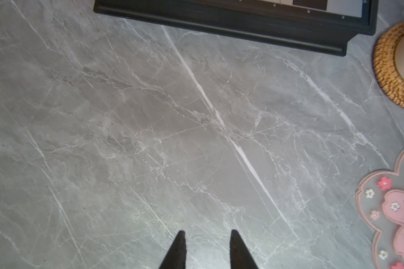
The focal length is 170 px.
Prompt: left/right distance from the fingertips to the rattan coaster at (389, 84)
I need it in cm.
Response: Roughly 22.1cm right for the rattan coaster at (389, 84).

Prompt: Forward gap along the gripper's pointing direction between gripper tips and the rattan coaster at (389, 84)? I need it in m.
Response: Approximately 0.144m.

